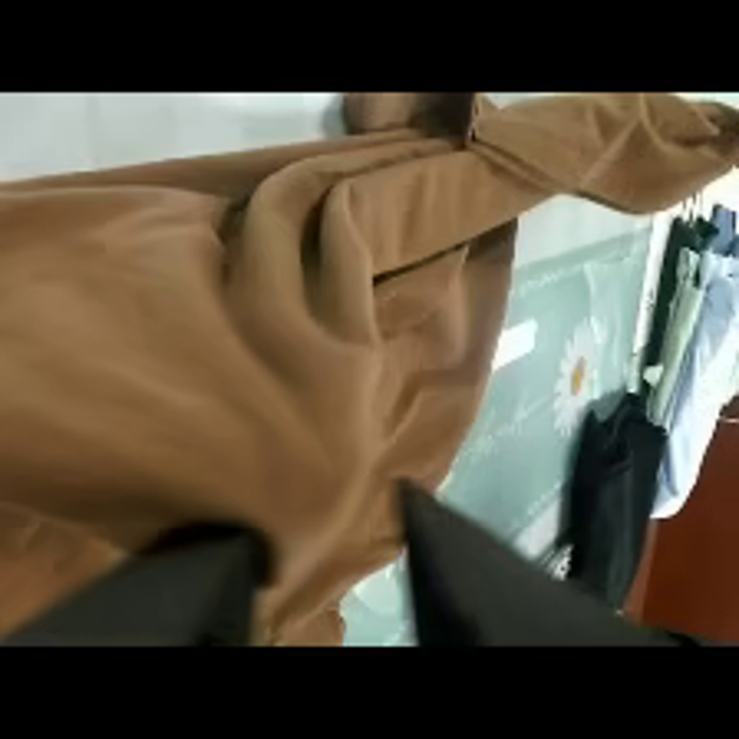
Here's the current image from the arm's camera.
Between the spot at (588, 456) and the spot at (684, 212), the one lying at greater depth is the spot at (684, 212).
Of the spot at (384, 621) and the spot at (588, 410), the camera is farther from the spot at (588, 410).
The spot at (615, 364) has a depth from the camera of 88 centimetres.
Weighing the spot at (608, 450) against the spot at (671, 377) for camera distance, the nearer is the spot at (608, 450).
